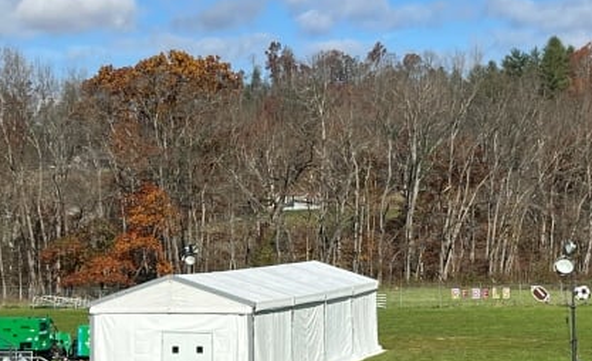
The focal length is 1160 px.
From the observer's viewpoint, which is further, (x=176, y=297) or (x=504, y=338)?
(x=504, y=338)

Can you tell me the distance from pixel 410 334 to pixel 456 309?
16.0 meters

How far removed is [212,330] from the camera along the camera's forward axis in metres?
35.8

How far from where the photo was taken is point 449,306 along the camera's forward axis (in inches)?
2936

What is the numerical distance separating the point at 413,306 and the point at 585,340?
2585 cm

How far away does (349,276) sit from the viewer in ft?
165

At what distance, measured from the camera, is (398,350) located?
49.1m

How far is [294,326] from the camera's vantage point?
39.1 m

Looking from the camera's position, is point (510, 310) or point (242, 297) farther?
point (510, 310)

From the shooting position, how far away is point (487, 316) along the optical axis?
6547cm

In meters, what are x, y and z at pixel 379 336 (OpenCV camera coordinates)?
(4.04, 7.49, 55.71)

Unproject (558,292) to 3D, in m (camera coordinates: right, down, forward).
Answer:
(17.90, 7.60, 78.48)

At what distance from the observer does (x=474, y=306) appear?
73.9 meters

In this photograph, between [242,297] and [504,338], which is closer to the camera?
[242,297]

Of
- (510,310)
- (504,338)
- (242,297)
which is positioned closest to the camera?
(242,297)

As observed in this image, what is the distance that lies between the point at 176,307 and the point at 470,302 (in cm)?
4409

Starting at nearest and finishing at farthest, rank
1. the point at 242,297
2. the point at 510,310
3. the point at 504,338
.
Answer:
the point at 242,297, the point at 504,338, the point at 510,310

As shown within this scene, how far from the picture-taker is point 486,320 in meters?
62.6

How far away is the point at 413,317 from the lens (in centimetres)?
6617

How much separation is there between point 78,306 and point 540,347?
38776mm

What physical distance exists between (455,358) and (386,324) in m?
17.9

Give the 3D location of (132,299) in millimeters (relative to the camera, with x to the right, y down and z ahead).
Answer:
(-5152, 3752, 36841)

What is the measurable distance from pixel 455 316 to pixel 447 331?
379 inches
